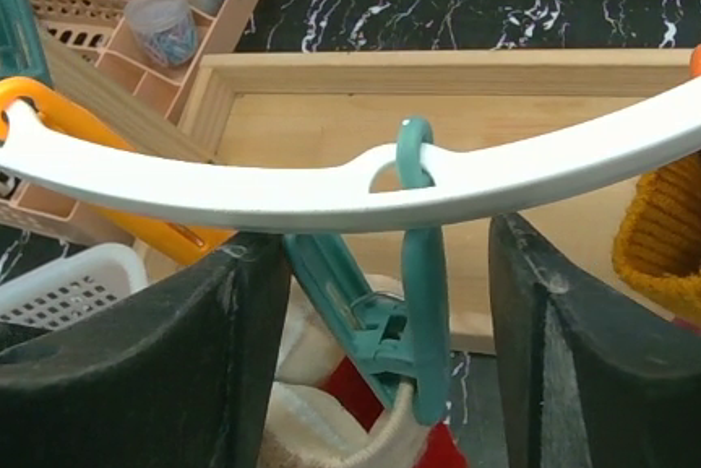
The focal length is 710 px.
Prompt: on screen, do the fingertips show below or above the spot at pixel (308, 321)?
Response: In the photo, the fingertips are above the spot at pixel (308, 321).

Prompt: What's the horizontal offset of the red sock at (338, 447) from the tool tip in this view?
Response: The side offset from the fingertips to the red sock at (338, 447) works out to 0.010 metres to the left.

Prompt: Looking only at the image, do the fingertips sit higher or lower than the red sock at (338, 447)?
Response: In the image, the fingertips appear higher than the red sock at (338, 447).

